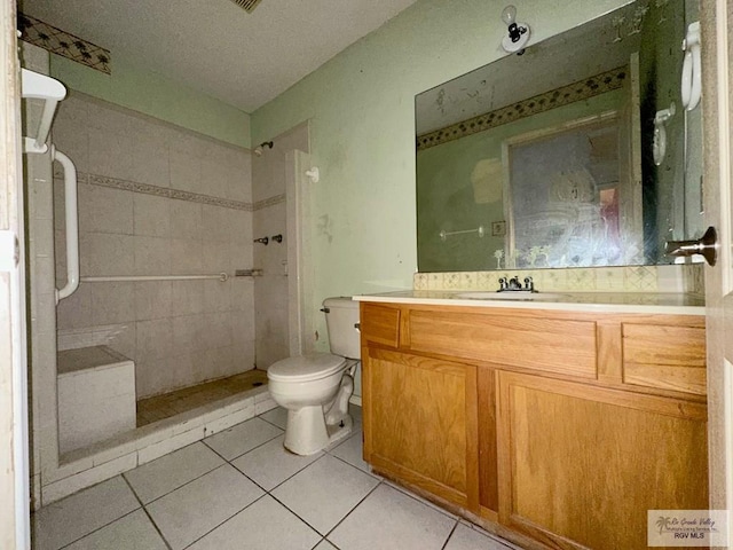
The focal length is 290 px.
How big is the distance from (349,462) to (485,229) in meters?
1.31

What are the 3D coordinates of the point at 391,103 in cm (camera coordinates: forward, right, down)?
(173, 15, -102)

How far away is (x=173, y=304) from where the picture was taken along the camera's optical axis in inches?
87.7

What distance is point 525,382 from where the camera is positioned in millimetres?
872

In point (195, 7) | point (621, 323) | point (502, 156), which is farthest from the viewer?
point (195, 7)

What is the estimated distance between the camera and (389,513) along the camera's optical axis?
1.09 meters

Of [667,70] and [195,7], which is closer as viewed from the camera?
[667,70]

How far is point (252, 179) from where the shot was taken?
2715 mm

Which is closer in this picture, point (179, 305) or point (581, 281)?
point (581, 281)

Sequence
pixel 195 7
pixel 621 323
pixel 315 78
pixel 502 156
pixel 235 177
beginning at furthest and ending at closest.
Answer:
pixel 235 177
pixel 315 78
pixel 195 7
pixel 502 156
pixel 621 323

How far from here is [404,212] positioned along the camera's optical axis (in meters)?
1.69

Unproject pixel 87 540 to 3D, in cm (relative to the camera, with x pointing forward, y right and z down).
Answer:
(102, -97, 93)

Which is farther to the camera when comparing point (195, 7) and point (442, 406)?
point (195, 7)

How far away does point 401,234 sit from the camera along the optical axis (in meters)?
1.71

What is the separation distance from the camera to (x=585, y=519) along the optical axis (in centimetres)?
79

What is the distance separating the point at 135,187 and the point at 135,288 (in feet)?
2.35

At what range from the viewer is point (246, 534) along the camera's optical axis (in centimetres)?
102

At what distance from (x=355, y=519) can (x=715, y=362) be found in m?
1.14

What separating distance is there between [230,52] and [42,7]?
96 cm

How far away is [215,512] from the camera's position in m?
1.11

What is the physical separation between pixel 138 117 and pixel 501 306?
104 inches

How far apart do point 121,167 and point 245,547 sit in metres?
2.34

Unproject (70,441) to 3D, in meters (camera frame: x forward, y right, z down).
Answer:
(1.39, -1.42, 0.80)
